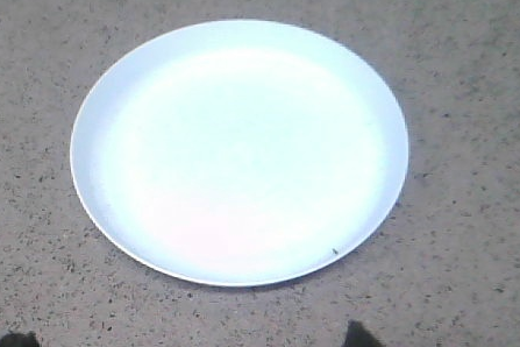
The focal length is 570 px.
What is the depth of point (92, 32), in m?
0.397
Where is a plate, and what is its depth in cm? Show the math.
Pixel: (239, 150)
Edge pixels: (70, 153), (407, 153)
Span in the image = 407 - 70 = 337 px
True span: about 18.3 cm
Distance from the camera = focal length * true span / span in the image = 570 * 18.3 / 337 = 31.0 cm
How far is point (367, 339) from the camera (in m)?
0.107
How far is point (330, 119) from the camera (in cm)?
34.3
